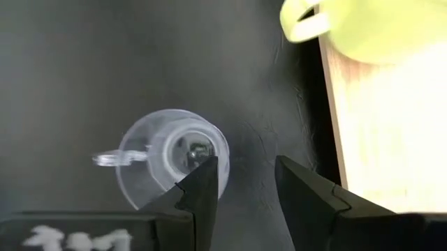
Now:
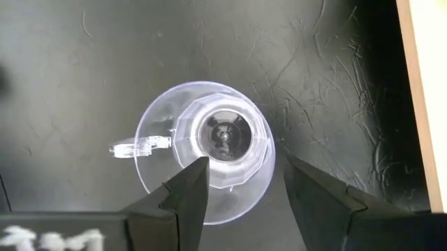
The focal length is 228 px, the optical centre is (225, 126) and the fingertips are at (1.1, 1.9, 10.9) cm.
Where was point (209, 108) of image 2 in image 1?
[181, 129]
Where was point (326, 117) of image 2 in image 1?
[276, 143]
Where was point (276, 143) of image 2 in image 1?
[234, 161]
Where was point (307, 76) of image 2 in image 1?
[262, 109]
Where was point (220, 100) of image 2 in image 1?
[191, 124]
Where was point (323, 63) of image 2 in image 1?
[275, 99]
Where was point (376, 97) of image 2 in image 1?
[313, 129]
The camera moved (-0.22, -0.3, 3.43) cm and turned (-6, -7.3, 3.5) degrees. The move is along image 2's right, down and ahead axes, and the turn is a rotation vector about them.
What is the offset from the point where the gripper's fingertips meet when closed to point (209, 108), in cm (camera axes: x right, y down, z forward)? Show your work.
Same point in image 1: (181, 129)
Lens distortion: small
Corrected for the turn = (181, 129) rotated by (6, 7.3, -3.5) degrees = (210, 107)
Shift in x = 210 − 209 = 1 px, too small to triangulate
Estimated depth ≈ 13.0 cm
Right of the camera = (x − centre x) × depth / focal length = (209 − 225) × 13.0 / 228 = -0.9 cm
Down from the camera = (y − centre y) × depth / focal length = (108 − 126) × 13.0 / 228 = -1.0 cm
From the fingertips = (right, down, depth) − fingertips = (-0.9, -1.0, 13.0) − (1.1, 1.9, 10.9) = (-2.0, -2.9, 2.1) cm
Is that point where the fingertips would close? no
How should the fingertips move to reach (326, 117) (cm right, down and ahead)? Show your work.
Same point in image 1: (276, 143)
Lens distortion: small, but the point shifts too little to triangulate reliably
Estimated depth ≈ 17.0 cm
Right of the camera = (x − centre x) × depth / focal length = (326 − 225) × 17.0 / 228 = 7.5 cm
Down from the camera = (y − centre y) × depth / focal length = (117 − 126) × 17.0 / 228 = -0.7 cm
From the fingertips = (right, down, depth) − fingertips = (7.5, -0.7, 17.0) − (1.1, 1.9, 10.9) = (6.4, -2.6, 6.1) cm
Is that point where the fingertips would close? no
